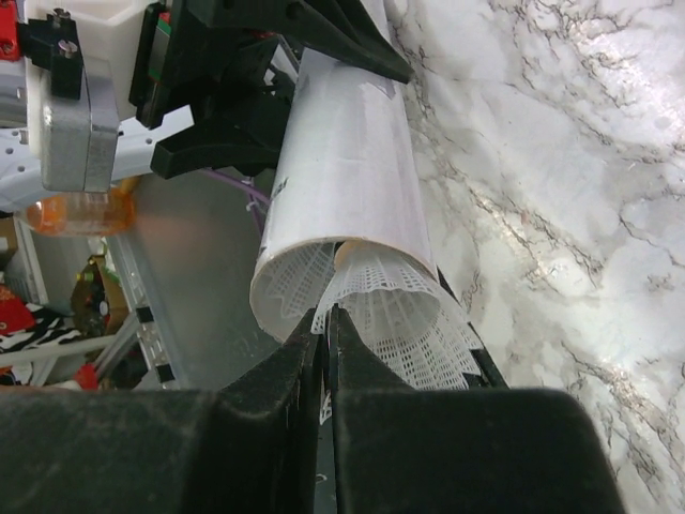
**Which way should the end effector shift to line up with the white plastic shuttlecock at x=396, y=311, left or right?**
Right, no doubt.

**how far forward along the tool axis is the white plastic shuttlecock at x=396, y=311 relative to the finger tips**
0.6 centimetres ahead.

